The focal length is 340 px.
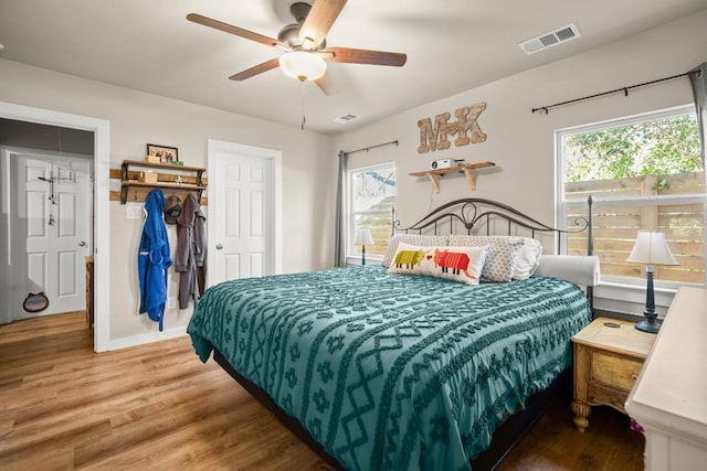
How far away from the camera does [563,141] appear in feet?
9.39

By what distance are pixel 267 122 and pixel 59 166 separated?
292cm

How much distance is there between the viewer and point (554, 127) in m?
2.84

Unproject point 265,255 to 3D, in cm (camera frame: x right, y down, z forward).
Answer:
(-115, 26, 448)

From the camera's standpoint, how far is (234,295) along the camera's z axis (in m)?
2.17

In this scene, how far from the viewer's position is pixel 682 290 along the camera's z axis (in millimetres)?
1706

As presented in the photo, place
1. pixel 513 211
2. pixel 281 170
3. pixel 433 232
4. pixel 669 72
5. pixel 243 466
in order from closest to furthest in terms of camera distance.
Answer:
pixel 243 466 < pixel 669 72 < pixel 513 211 < pixel 433 232 < pixel 281 170

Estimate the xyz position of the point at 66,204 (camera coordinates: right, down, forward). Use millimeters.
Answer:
(-3913, -422, 4676)

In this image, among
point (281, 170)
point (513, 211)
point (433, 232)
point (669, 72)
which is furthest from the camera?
point (281, 170)

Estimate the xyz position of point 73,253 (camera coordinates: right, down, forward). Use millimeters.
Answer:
(-3854, 243, 4715)

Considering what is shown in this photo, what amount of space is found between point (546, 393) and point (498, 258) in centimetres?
100

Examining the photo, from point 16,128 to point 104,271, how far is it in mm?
2578

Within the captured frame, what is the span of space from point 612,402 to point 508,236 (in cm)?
137

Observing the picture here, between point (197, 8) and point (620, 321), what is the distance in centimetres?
343

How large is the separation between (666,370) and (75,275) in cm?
605

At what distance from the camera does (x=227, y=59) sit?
2.77 meters

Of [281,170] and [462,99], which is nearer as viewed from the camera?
[462,99]

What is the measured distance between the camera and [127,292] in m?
3.41

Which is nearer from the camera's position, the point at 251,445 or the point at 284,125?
the point at 251,445

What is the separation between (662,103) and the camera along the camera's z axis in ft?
7.68

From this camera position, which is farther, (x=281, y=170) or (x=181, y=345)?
(x=281, y=170)

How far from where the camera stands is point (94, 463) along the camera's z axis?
5.53ft

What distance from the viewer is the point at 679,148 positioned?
7.72 feet
